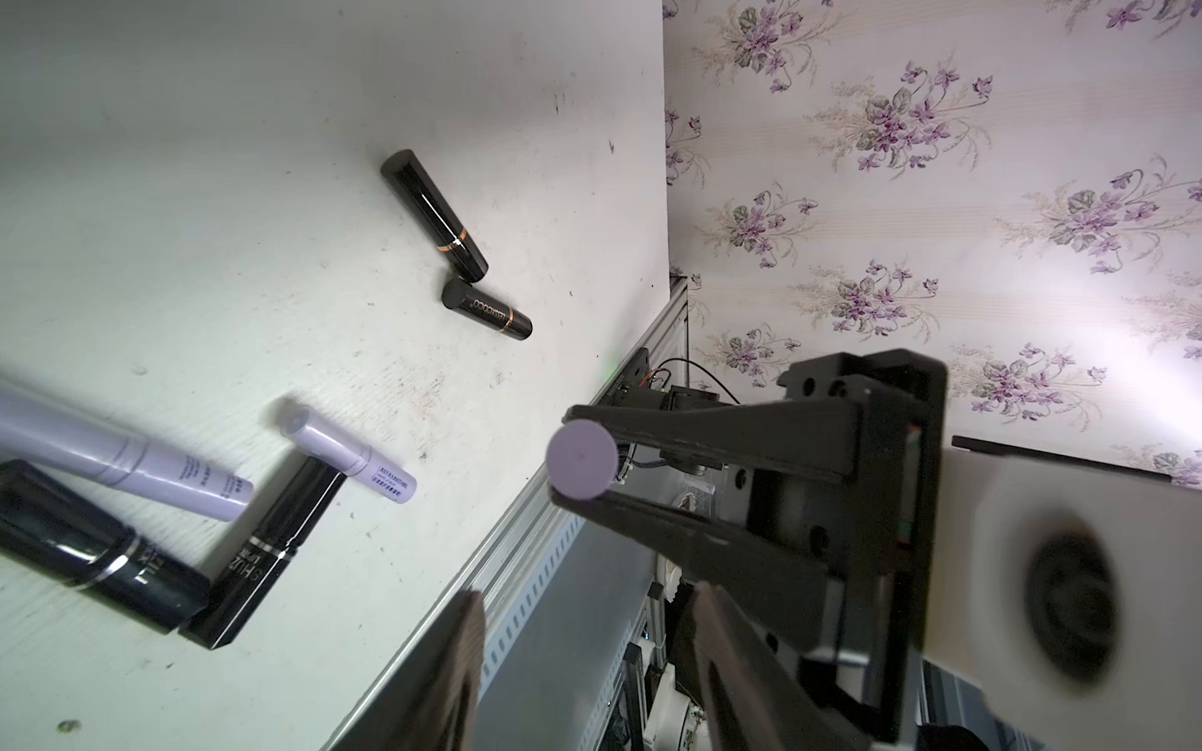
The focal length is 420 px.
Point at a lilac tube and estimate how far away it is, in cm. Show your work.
Location: (581, 458)
Edges: (544, 460), (618, 460)
Span in the image = 618 − 544 = 74 px
True span ≈ 1.7 cm
Depth = focal length × true span / span in the image = 420 × 1.7 / 74 = 9.6 cm
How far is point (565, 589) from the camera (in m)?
0.493
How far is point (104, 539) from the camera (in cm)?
13.9
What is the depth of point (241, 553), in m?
0.182
